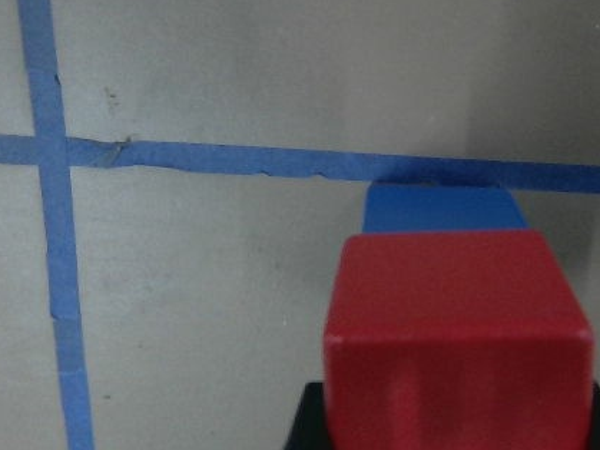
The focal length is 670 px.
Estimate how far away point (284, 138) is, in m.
0.216
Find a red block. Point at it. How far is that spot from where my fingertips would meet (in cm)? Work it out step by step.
Where the fingertips would meet: at (448, 416), depth ≈ 16.0 cm
Red block: at (458, 341), depth ≈ 12.6 cm
Ahead = object depth - fingertip depth = 12.6 - 16.0 = -3.4 cm
Right of the fingertips ≈ -0.1 cm
Down from the fingertips ≈ -2.6 cm
Distance = √(ahead² + right² + down²) = √((-3.4)² + (-0.1)² + (-2.6)²) = 4.3 cm
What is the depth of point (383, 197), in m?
0.210
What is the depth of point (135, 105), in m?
0.212
